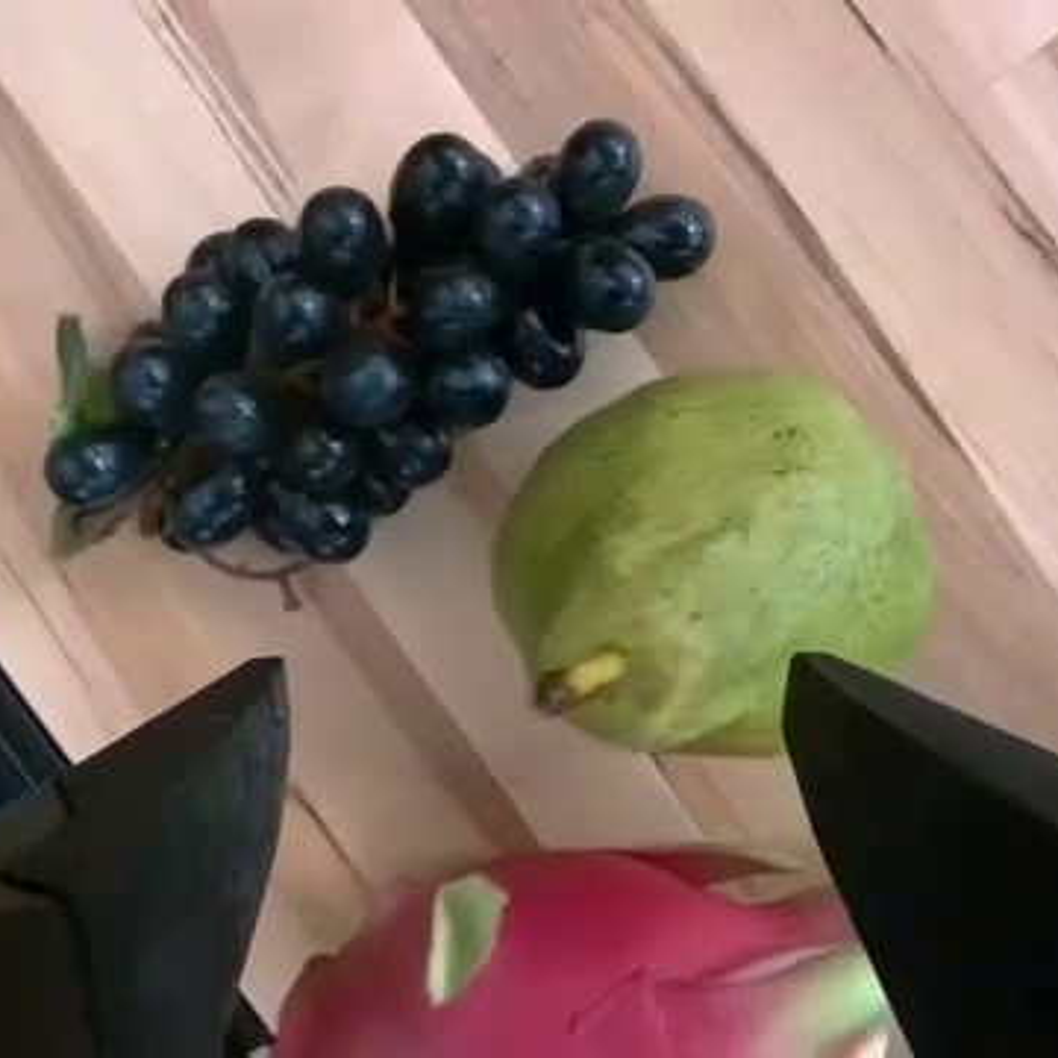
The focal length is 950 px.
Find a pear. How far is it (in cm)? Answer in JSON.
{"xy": [715, 551], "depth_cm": 14.8}
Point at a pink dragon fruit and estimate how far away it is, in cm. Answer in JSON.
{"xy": [577, 956], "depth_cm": 17.4}
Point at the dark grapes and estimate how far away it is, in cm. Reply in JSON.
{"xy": [371, 310], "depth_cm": 18.9}
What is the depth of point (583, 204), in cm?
18.0
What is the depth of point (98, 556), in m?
0.243
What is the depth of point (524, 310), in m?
0.186
